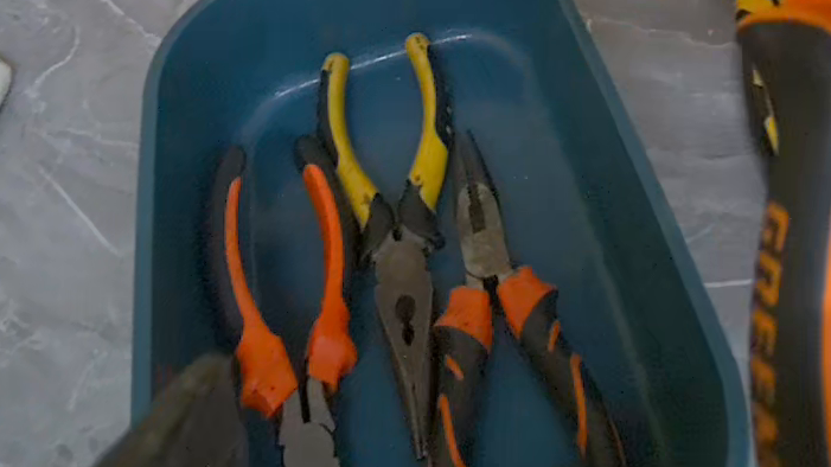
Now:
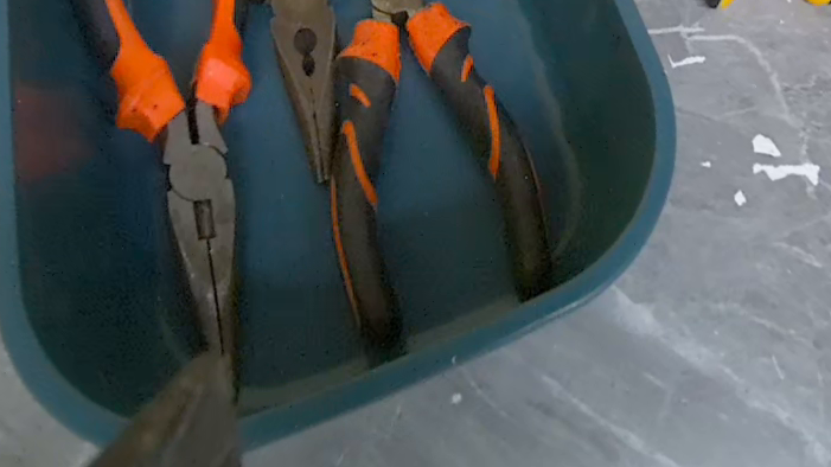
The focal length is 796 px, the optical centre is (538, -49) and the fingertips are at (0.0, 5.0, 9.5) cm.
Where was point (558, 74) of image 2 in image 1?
[641, 333]
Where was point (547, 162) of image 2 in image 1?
[634, 434]
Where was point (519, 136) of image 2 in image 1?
[605, 409]
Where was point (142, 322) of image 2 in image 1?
out of view
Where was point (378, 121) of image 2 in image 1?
[471, 394]
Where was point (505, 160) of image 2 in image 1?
[592, 438]
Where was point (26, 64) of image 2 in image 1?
[165, 340]
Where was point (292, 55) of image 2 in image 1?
[393, 324]
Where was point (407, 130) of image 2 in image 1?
[499, 402]
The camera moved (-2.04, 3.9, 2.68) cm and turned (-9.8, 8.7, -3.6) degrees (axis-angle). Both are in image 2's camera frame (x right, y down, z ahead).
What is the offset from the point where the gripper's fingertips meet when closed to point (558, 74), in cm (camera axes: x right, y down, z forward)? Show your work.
Same point in image 1: (641, 333)
Lens distortion: small, but non-square pixels can throw off triangulation
Estimated depth: about 27.5 cm
Right of the camera: about 0.7 cm
Down from the camera: about 4.0 cm
Offset = (right, down, depth) - fingertips = (0.7, 4.0, 27.5) - (0.0, 5.0, 9.5) = (0.7, -1.0, 18.0) cm
Between the fingers? no
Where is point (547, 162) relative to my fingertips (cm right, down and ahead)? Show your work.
Same point in image 1: (634, 434)
Lens distortion: small, but non-square pixels can throw off triangulation
Estimated depth: about 26.2 cm
Right of the camera: about 0.3 cm
Down from the camera: about 6.5 cm
Offset = (right, down, depth) - fingertips = (0.3, 6.5, 26.2) - (0.0, 5.0, 9.5) = (0.3, 1.5, 16.7) cm
Between the fingers? no
